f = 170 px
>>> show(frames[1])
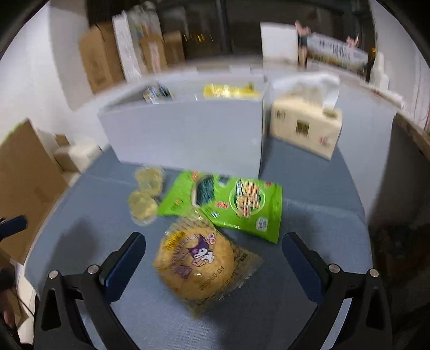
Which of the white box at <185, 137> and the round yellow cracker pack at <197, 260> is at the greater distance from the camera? white box
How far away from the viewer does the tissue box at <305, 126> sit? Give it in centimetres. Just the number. 24
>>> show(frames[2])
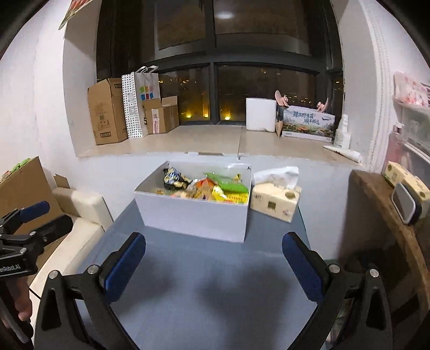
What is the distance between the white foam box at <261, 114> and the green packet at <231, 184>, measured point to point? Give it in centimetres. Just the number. 57
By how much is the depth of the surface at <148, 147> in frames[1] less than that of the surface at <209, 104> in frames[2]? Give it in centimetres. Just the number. 75
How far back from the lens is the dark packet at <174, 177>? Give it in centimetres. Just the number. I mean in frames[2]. 48
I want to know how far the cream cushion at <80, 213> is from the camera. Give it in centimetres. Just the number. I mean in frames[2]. 82
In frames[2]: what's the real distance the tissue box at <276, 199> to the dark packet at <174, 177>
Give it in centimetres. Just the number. 30
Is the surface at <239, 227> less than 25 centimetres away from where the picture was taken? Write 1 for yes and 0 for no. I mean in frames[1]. 1
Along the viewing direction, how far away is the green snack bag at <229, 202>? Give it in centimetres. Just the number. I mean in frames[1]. 19
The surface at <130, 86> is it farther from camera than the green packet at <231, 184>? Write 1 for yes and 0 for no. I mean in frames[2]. 1
